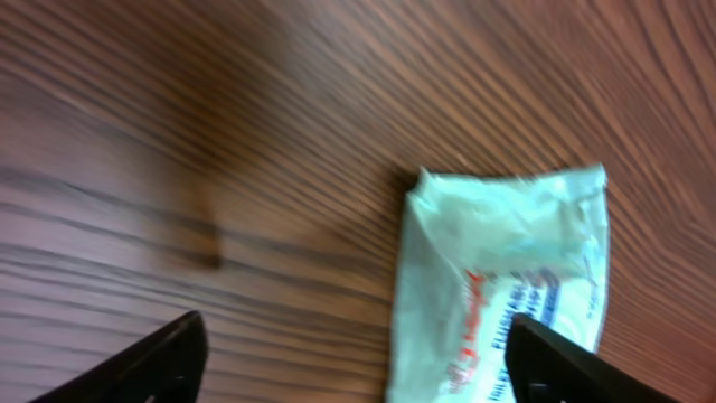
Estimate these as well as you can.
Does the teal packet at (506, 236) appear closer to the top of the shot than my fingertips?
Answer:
yes
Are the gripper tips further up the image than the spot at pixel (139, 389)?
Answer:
yes
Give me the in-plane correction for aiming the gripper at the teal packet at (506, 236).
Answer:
right: 5.7 cm and up: 0.1 cm
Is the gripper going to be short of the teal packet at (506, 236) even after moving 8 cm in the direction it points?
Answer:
no
